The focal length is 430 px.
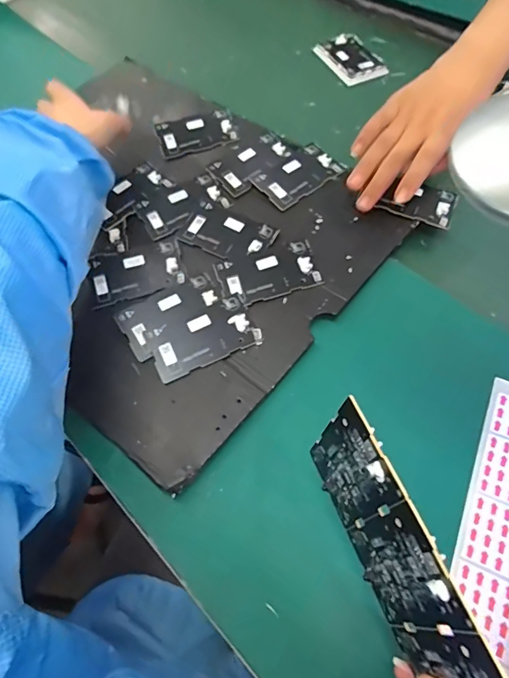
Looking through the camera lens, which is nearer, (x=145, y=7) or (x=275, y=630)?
(x=275, y=630)

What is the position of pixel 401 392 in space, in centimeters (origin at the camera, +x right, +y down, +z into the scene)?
(13.0, 4.8, 38.1)

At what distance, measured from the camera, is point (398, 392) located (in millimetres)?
381

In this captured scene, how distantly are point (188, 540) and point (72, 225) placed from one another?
267 mm

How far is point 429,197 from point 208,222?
24.1 cm

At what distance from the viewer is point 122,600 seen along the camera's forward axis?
0.46 metres

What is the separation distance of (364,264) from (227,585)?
0.31 meters

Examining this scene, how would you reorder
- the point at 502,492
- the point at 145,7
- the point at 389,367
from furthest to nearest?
the point at 145,7
the point at 389,367
the point at 502,492

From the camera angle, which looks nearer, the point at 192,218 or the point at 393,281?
the point at 393,281

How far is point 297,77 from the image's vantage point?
627 mm

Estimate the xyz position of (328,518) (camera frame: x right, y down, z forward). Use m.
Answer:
(0.056, 0.137, 0.328)

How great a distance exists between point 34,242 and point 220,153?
0.30 m

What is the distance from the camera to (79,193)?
36.3 centimetres

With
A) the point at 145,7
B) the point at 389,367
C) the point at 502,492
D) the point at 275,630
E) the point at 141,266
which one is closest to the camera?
the point at 275,630

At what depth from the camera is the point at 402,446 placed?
1.183 ft

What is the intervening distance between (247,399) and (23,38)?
88.7 cm

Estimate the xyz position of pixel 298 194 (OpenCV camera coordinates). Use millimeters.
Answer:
(49, -163, 486)

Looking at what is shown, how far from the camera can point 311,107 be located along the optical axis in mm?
598

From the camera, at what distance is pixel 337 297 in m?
0.42

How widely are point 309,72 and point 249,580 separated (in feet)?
2.15

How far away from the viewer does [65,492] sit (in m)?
0.57

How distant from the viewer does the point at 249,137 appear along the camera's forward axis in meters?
0.53

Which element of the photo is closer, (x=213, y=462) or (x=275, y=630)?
(x=275, y=630)
